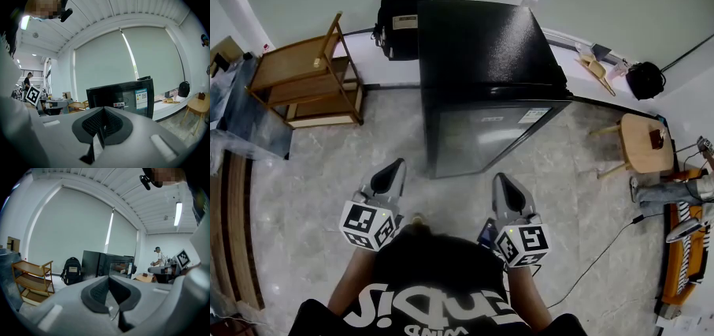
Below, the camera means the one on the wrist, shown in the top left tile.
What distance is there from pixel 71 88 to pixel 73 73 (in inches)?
18.34

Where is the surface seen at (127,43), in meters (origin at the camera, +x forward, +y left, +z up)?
(0.906, -0.512, 0.907)

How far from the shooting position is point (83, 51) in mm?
1302

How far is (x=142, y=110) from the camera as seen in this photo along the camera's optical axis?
0.204 meters

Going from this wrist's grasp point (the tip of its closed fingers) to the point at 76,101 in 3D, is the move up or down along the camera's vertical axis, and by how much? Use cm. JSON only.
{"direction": "down", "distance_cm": 48.2}

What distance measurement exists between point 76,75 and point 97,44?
1.104 meters

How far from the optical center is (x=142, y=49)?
0.785m

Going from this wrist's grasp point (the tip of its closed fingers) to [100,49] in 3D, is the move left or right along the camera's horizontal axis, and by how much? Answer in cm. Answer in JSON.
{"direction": "left", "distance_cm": 10.3}

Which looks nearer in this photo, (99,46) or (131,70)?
(131,70)

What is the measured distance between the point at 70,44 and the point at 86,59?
0.953 meters

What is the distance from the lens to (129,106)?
0.225m

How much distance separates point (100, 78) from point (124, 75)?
545 mm

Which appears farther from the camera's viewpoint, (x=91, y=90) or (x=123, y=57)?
(x=123, y=57)

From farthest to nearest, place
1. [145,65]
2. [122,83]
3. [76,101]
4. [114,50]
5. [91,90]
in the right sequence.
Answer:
[76,101] > [114,50] > [145,65] > [91,90] > [122,83]

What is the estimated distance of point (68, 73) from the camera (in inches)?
50.23

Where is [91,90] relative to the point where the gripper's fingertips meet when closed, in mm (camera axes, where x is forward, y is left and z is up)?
(163, 64, 13)

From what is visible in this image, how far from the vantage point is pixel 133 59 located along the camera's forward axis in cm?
89.5

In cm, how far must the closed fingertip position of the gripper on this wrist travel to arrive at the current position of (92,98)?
17.8

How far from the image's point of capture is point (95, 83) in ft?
3.879

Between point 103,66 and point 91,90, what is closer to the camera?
point 91,90

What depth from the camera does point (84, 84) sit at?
129.1 centimetres

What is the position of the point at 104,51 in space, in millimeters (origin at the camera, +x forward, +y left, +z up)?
(1092, 1, 761)

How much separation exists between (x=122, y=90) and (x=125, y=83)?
0.118ft

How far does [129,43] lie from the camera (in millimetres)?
880

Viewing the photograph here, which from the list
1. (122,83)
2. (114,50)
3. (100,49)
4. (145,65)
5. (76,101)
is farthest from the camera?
(76,101)

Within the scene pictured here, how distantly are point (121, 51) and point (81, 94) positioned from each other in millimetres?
1498

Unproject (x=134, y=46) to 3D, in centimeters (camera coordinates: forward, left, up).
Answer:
(84.3, -65.6, 81.8)
